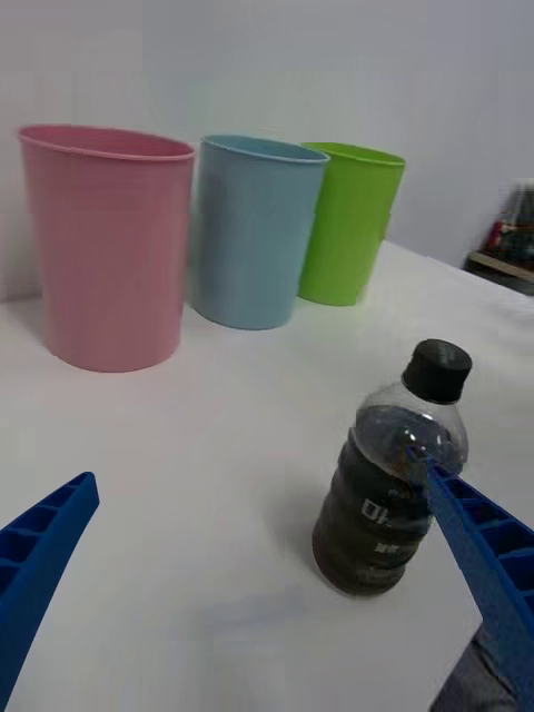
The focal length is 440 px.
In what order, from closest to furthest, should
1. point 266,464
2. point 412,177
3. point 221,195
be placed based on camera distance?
point 266,464
point 221,195
point 412,177

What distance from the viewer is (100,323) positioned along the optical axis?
0.44 metres

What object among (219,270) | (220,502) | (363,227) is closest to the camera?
(220,502)

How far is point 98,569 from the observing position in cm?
28.8

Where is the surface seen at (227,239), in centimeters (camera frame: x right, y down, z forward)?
(-4.7, -14.7, 54.3)

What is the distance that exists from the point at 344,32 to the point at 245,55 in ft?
0.67

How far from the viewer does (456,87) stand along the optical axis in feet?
3.18

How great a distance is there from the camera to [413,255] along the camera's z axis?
3.353 feet

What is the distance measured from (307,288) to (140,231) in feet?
1.15

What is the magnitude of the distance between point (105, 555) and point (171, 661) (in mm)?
83

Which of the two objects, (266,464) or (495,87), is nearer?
(266,464)

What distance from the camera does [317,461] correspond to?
15.88 inches

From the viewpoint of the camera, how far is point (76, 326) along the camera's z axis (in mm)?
450

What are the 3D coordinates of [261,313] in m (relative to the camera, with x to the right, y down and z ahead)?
(-0.005, -0.061, 0.595)

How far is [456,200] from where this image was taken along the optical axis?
48.26 inches

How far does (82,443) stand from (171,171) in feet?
0.84

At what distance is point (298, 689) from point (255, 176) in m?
0.47

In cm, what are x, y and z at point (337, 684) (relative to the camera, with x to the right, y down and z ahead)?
(4.2, 18.9, 25.1)

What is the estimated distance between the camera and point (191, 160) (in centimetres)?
41.8

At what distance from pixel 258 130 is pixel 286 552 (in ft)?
2.03

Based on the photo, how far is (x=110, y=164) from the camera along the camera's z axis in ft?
1.18

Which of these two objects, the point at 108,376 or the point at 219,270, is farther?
the point at 219,270

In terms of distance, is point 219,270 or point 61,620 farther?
point 219,270
